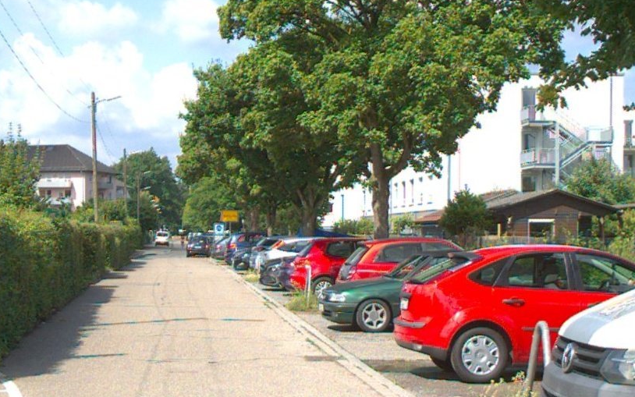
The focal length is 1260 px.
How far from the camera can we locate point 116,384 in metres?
13.0

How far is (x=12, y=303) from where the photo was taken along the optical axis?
18.3m

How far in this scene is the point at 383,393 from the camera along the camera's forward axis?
12882 millimetres

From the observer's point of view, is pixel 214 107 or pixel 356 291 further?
pixel 214 107

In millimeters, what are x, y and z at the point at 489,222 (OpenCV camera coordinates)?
(6013, 834, 45005)

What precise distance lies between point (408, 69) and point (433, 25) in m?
5.24

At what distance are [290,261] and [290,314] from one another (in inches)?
297

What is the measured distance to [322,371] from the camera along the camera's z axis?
1492 centimetres

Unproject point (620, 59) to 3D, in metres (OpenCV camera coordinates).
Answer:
(2.23, -0.97, 9.58)

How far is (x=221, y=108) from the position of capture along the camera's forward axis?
3988 centimetres

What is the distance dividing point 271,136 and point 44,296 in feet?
20.2

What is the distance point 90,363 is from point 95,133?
42006 millimetres

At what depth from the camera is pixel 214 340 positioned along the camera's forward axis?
62.4 feet

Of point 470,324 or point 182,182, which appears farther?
point 182,182

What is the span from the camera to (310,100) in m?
25.1

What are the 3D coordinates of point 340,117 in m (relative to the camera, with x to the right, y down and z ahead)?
(0.43, -1.48, 24.45)

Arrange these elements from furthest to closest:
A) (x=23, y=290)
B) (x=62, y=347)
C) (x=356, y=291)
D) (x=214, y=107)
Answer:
(x=214, y=107) → (x=356, y=291) → (x=23, y=290) → (x=62, y=347)

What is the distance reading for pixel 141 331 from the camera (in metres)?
20.3

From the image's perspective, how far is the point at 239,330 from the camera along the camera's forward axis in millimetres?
21071

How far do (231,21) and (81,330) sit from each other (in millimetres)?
9043

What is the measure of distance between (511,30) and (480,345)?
12385 millimetres

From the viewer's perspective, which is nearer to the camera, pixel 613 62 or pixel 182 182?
pixel 613 62

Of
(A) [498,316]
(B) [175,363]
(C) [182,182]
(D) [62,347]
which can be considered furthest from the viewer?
(C) [182,182]
